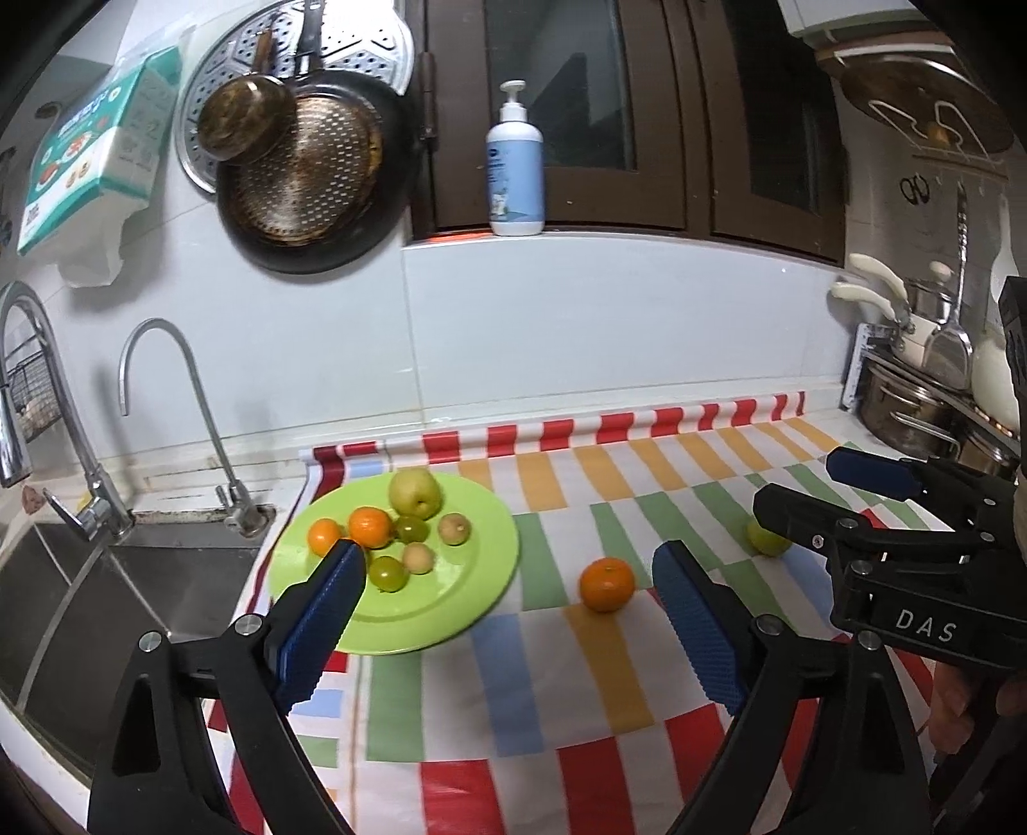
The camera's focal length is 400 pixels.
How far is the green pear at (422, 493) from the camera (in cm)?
37.0
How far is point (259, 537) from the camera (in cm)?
36.7
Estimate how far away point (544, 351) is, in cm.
44.1
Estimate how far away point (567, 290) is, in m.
0.410
